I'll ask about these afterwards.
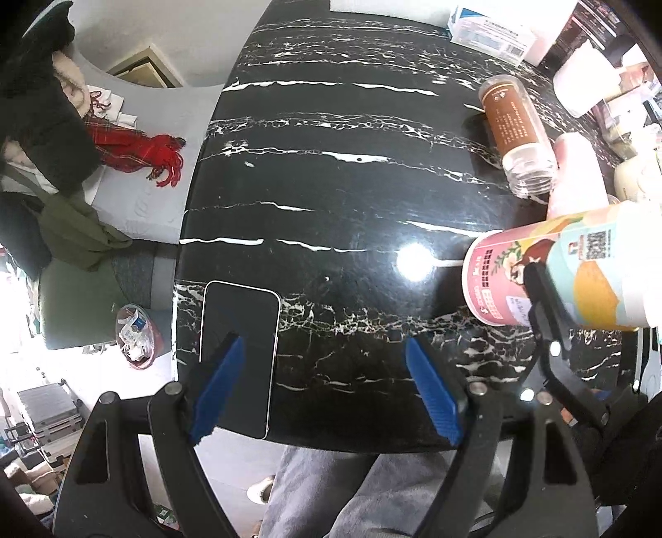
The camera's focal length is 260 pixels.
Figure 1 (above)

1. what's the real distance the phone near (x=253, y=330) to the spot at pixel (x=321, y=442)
12.6 cm.
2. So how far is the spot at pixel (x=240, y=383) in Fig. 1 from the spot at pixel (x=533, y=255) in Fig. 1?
24.6 cm.
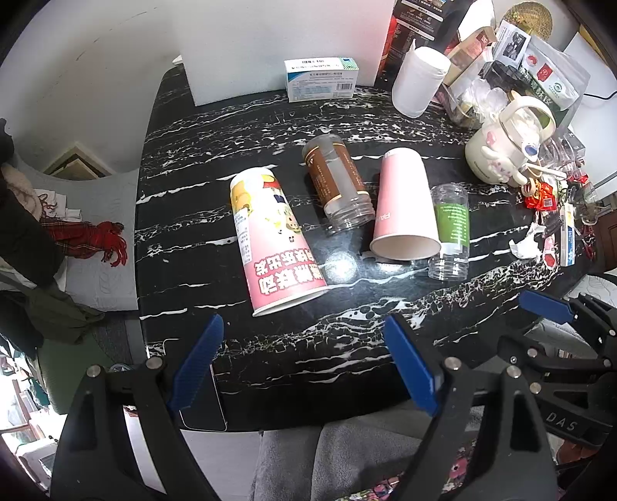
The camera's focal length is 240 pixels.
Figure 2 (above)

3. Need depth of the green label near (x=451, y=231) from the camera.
26.2 cm.
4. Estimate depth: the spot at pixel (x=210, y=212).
32.1 cm.
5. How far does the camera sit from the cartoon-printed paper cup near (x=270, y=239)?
23.5 cm.
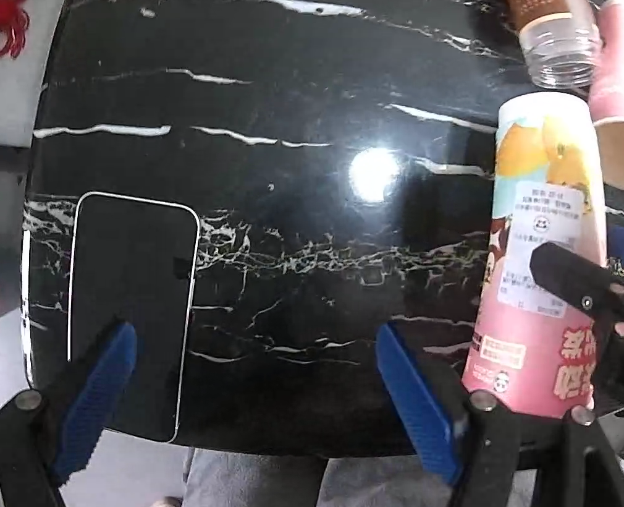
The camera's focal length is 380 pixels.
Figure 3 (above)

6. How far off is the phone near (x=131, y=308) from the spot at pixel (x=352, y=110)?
16.4 cm.
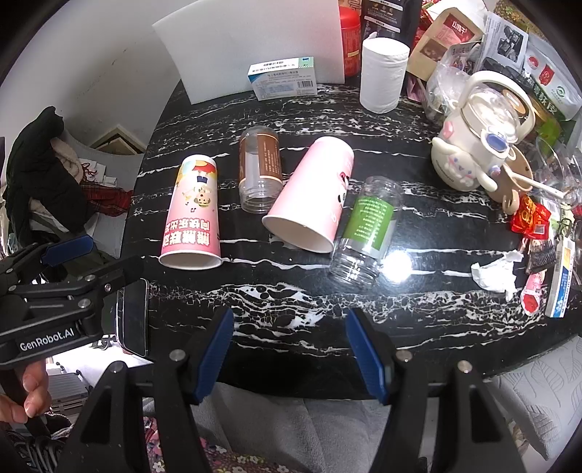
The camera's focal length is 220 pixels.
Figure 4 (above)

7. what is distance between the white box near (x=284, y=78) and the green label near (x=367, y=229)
31.3 cm.
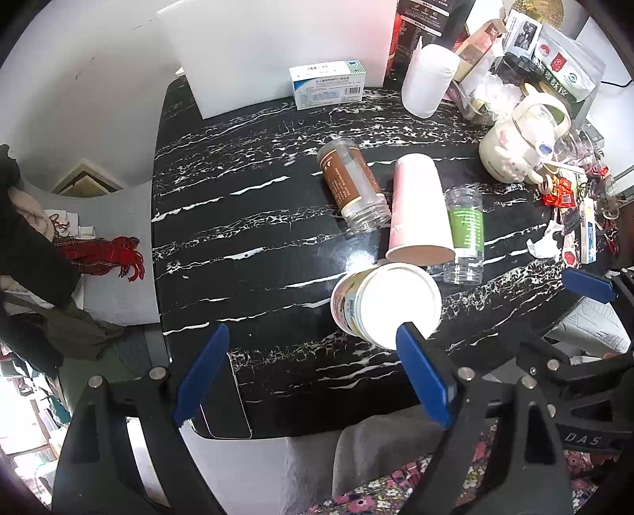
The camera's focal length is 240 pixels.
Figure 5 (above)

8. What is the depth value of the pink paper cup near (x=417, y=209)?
25.9 cm.
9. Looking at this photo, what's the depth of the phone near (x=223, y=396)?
29.1 cm.
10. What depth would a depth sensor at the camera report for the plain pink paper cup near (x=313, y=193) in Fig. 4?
23.1 cm.
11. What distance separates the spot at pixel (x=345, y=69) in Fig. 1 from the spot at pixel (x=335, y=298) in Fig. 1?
25.0 cm.
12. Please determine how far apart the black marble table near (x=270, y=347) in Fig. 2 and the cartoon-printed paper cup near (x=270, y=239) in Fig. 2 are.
14.5 cm.
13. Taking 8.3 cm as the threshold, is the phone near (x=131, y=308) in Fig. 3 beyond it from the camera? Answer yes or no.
Yes.
